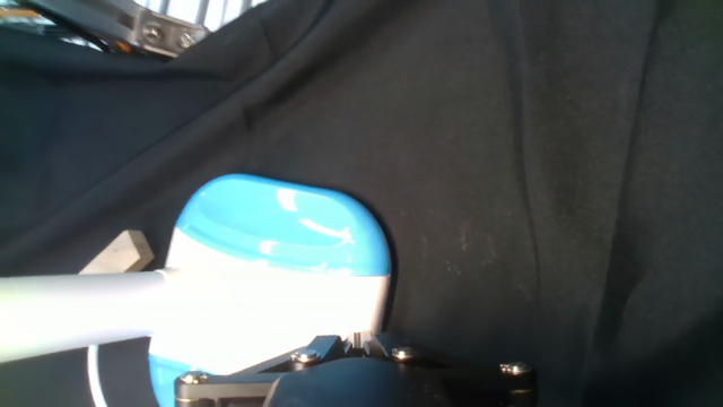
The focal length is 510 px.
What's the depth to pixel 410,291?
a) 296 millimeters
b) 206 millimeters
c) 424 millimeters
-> a
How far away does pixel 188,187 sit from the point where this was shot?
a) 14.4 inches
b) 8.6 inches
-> a
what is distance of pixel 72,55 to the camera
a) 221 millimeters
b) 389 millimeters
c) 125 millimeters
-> b
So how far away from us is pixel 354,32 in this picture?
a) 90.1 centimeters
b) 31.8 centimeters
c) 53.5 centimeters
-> b
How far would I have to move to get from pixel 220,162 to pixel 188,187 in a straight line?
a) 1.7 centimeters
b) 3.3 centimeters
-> b
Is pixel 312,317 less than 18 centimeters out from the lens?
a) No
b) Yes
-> a
